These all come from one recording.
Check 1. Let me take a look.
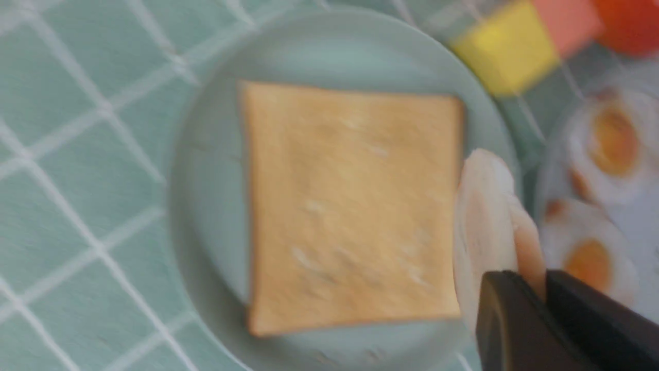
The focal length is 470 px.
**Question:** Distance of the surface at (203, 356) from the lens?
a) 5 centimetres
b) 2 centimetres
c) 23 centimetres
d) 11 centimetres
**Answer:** c) 23 centimetres

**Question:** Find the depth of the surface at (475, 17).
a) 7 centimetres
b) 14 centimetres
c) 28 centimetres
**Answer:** c) 28 centimetres

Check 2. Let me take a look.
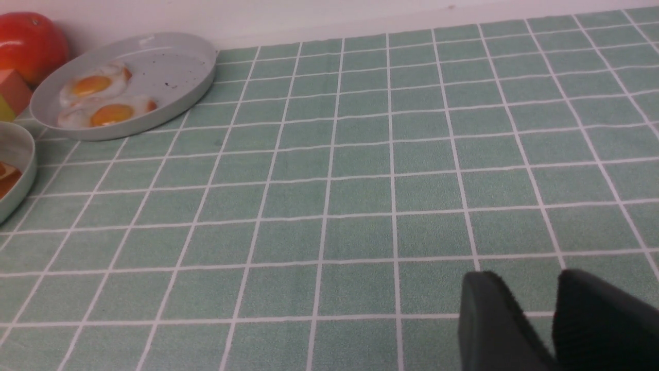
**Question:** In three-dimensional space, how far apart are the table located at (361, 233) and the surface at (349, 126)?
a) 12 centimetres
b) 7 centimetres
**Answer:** a) 12 centimetres

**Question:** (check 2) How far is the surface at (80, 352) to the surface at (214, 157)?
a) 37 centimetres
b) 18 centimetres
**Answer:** b) 18 centimetres

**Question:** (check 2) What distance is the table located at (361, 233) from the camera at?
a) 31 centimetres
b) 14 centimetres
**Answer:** a) 31 centimetres

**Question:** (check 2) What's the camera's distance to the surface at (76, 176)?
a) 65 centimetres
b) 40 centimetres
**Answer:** b) 40 centimetres

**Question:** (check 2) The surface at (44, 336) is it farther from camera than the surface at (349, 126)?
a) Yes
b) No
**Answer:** b) No

